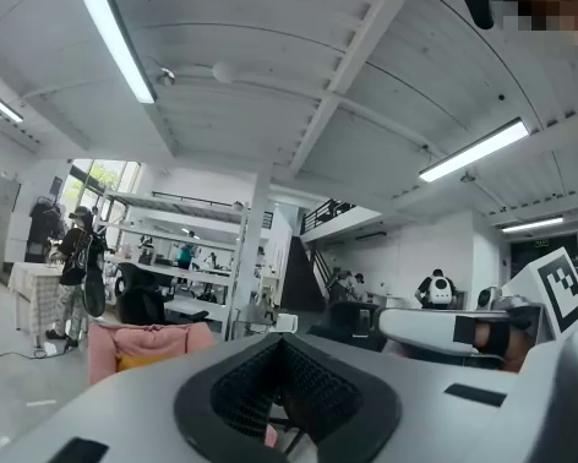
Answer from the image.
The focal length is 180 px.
Question: Which is farther from the spot the photo was taken from, the point at column 447, row 219 or the point at column 274, row 148?
Answer: the point at column 447, row 219

Question: How far away does the seat @ column 142, row 341 sit from the point where this was shot? (in metres)
Answer: around 0.64 m

